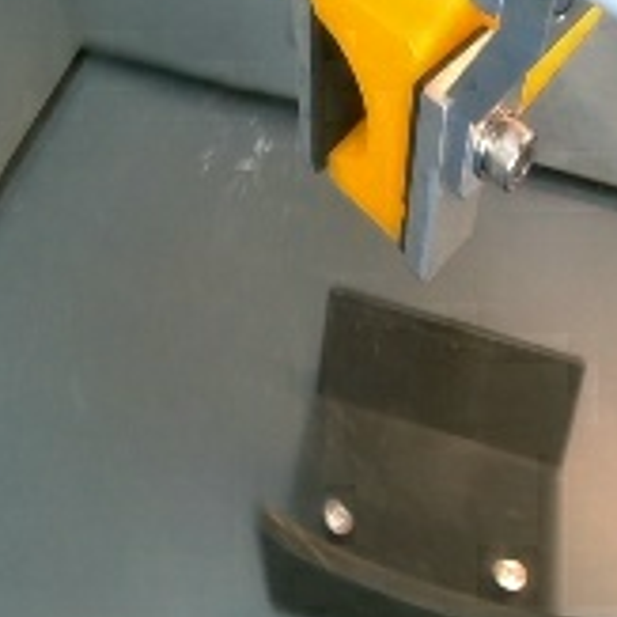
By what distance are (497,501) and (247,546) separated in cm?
11.3

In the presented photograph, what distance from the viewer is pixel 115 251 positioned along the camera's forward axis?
0.34m

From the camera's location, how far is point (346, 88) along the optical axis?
0.14 meters

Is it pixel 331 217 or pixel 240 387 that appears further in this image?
pixel 331 217

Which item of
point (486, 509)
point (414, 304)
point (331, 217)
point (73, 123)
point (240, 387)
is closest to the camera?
point (486, 509)

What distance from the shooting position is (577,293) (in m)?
0.32

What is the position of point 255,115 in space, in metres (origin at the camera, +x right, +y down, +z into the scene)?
(-0.034, -0.093, 0.384)

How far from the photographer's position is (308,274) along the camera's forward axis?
329 mm

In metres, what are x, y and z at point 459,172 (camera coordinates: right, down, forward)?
(0.030, -0.020, 0.114)

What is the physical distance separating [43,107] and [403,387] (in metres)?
0.26

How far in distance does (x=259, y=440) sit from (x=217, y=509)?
0.101ft

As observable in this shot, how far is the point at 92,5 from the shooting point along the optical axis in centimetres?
39.5

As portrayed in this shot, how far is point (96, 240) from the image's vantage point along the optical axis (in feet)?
1.12

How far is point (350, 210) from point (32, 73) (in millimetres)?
206

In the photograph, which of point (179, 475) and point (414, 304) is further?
point (414, 304)

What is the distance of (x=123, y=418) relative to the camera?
0.29 metres

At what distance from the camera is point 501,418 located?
272 millimetres

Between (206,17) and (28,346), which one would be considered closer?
(28,346)

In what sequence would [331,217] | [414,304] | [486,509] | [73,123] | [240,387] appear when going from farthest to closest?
[73,123] > [331,217] > [414,304] > [240,387] > [486,509]

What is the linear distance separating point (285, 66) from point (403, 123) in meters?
0.27

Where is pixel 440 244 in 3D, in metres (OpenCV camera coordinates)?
(0.030, -0.011, 0.134)

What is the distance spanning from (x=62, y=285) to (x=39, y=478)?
3.28 inches

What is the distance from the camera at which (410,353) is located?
27.6cm
